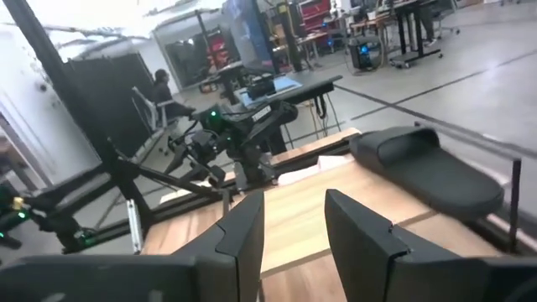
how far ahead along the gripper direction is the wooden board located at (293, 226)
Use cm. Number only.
26.2
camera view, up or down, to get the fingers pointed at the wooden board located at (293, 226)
down
